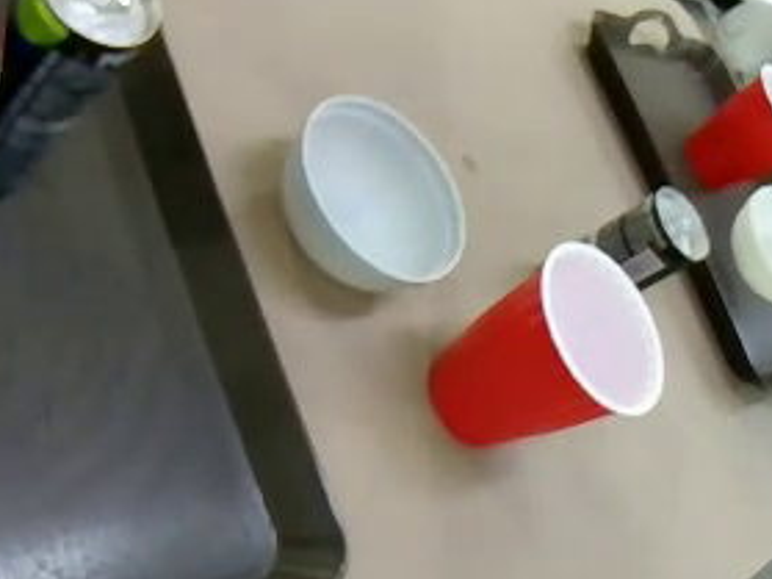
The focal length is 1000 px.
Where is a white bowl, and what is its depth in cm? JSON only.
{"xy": [374, 211], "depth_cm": 57.3}
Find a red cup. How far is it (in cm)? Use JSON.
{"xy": [565, 353], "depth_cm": 51.8}
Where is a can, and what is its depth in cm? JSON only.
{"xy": [84, 12], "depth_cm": 31.8}
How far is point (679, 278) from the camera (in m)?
0.859
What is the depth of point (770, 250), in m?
0.883
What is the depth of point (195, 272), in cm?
45.8
